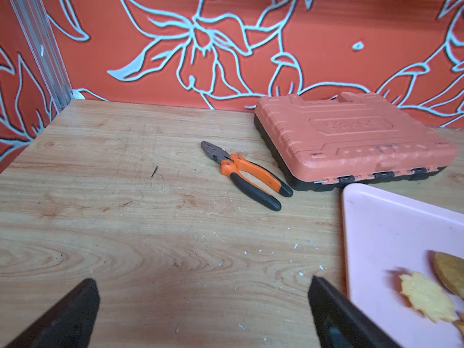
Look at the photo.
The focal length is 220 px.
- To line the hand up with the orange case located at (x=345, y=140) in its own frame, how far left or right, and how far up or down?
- right: 21.7 cm, down: 2.8 cm
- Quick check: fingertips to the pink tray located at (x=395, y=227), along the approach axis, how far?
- 16.0 cm
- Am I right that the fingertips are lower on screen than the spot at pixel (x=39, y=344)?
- no
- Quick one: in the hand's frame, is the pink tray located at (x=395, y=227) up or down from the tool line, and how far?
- down: 11.1 cm
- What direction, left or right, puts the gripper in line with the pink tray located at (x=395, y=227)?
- right
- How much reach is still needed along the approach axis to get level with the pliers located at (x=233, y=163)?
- 24.5 cm
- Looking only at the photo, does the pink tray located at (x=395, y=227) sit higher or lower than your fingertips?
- higher
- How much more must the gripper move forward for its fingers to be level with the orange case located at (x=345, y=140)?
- 24.6 cm
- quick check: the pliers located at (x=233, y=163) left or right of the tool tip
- right
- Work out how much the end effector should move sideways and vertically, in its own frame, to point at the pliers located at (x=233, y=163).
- right: 5.0 cm, down: 6.3 cm
